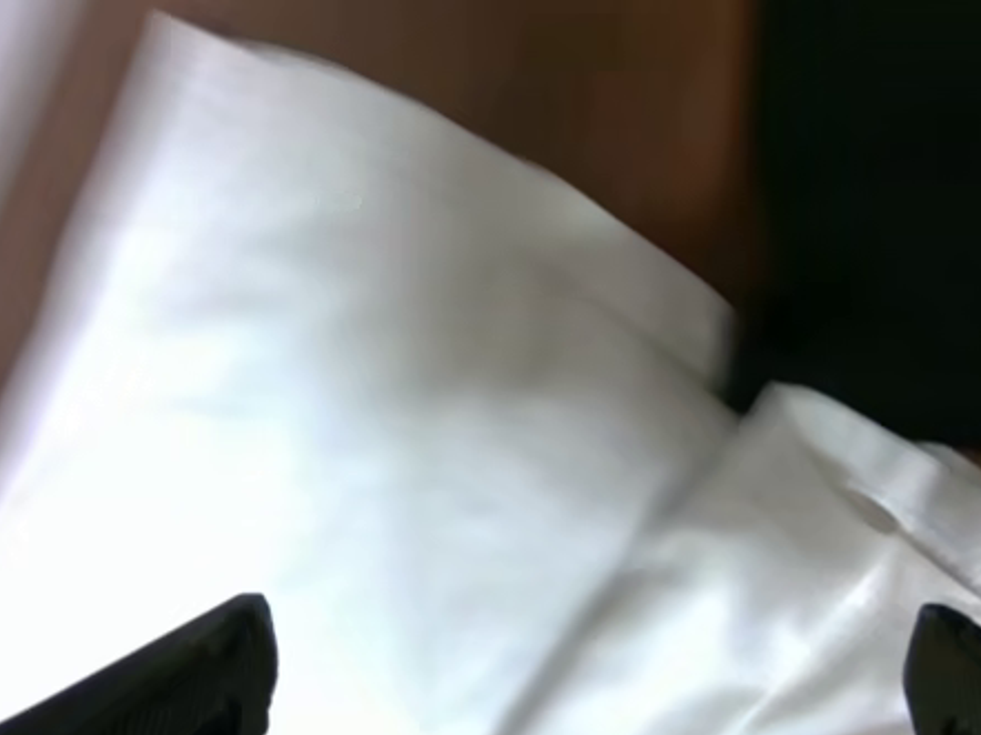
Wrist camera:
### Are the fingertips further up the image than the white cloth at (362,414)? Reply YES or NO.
NO

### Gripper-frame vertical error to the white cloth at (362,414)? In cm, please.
down: 2.3

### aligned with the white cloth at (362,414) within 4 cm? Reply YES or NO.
NO

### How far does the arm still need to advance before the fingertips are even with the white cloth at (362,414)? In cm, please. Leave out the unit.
12.2

